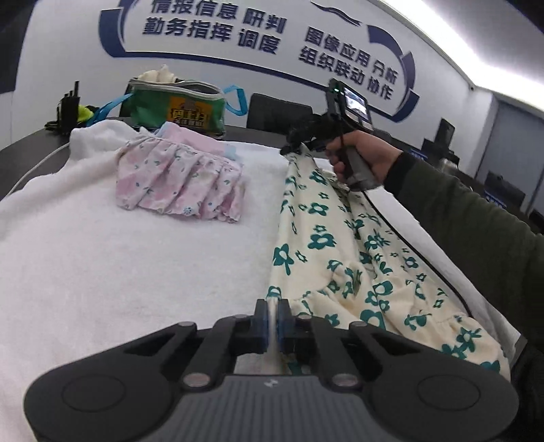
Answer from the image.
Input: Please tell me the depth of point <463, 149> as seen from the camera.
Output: It's about 306 cm away.
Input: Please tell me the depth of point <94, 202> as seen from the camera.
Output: It's about 24 cm away.
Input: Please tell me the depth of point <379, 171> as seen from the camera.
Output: It's about 34 cm away.
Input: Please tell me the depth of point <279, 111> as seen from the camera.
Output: It's about 158 cm away.
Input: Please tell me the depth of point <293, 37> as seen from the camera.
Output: It's about 195 cm away.
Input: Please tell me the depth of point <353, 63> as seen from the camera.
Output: It's about 224 cm away.
